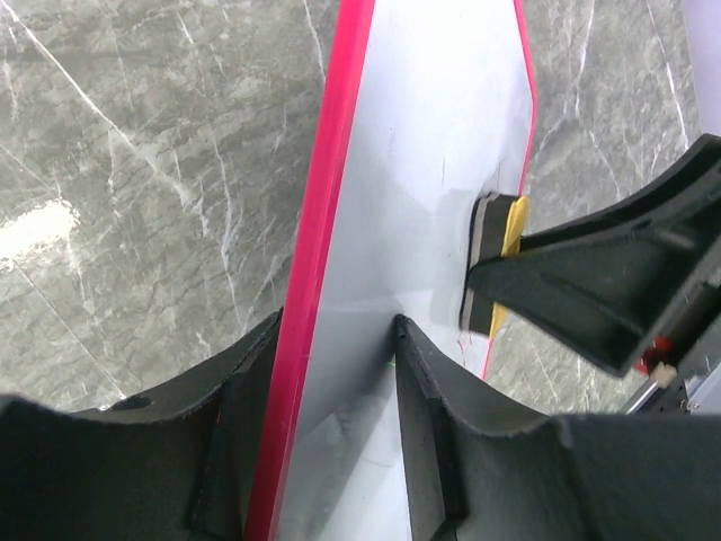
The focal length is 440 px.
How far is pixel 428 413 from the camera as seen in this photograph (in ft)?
0.23

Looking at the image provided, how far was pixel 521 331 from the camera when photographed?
0.39 metres

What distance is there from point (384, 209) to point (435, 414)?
0.07m

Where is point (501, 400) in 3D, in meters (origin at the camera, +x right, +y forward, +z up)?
(0.026, 0.080, -0.023)

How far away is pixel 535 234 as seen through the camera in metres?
0.24

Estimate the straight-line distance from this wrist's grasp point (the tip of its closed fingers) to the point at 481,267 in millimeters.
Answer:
97

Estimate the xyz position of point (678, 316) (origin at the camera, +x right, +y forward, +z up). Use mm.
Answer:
(134, 182, -18)

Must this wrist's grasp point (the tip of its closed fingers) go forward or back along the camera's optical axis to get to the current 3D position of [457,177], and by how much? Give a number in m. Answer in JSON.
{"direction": "forward", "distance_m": 0.034}

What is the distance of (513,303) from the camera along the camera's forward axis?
21.7 cm

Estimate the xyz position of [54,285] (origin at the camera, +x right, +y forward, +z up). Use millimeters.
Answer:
(-160, 230, -7)

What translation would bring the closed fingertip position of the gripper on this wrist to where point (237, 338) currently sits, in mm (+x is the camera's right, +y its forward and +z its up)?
(-71, 129, -24)

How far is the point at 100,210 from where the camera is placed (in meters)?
0.23

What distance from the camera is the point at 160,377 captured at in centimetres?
26.1

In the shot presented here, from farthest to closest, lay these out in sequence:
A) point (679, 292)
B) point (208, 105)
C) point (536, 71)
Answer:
point (536, 71)
point (208, 105)
point (679, 292)

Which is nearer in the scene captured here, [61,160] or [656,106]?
[61,160]

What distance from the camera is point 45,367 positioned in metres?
0.23

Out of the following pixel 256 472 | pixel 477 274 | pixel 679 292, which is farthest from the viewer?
pixel 477 274

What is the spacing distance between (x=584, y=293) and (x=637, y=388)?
0.39 meters

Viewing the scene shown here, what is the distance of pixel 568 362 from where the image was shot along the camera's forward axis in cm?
43.2

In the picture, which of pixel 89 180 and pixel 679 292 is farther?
pixel 89 180

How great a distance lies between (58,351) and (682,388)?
0.63 m

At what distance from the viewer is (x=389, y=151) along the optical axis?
126mm

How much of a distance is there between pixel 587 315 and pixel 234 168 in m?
0.21

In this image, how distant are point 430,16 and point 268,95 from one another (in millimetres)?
153

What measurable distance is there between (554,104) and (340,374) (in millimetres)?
350

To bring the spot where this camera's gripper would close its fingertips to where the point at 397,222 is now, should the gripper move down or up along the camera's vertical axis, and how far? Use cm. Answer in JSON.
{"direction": "up", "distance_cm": 3.4}

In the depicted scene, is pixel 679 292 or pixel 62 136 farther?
pixel 62 136
